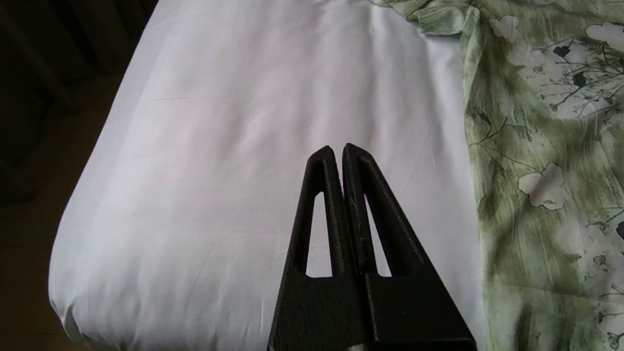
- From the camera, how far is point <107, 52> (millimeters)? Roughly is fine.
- About 1481 mm
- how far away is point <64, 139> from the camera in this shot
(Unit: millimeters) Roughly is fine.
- About 1328 mm
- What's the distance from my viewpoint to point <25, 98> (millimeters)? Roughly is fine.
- About 1176 mm
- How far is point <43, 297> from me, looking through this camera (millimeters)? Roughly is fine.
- About 995 mm
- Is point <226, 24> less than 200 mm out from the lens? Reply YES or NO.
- NO
